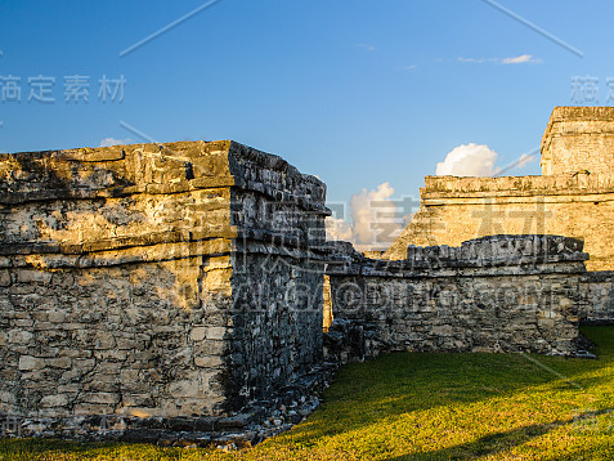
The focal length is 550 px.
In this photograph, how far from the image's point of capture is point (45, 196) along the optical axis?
7284 mm

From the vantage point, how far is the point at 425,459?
537 centimetres

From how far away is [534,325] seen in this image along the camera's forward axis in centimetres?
1121

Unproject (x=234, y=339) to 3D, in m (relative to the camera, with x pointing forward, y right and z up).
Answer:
(6.57, -0.84, -1.30)

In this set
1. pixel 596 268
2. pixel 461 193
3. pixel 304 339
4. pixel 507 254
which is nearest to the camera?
pixel 304 339

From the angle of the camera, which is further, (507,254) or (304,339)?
(507,254)

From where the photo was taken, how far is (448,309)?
1191cm

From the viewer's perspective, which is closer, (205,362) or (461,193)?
(205,362)

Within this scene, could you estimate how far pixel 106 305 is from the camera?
6990 mm

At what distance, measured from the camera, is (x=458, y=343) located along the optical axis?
465 inches

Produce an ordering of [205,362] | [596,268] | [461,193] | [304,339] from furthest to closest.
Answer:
1. [461,193]
2. [596,268]
3. [304,339]
4. [205,362]

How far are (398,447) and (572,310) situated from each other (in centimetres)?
693

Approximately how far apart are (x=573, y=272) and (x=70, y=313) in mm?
9301

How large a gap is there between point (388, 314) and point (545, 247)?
12.1 feet

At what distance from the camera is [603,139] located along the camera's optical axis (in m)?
22.3

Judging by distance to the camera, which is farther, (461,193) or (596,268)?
(461,193)

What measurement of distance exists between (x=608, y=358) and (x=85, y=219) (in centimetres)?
1004

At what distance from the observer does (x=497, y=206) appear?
69.4 feet

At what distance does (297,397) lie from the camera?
7819 millimetres

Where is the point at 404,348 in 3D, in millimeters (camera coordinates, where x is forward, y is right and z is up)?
(12205, 2218, -2666)

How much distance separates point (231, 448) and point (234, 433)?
0.89 feet

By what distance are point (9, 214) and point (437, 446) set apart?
19.9 ft

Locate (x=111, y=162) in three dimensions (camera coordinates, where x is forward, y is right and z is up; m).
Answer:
(7.19, -2.43, 0.84)
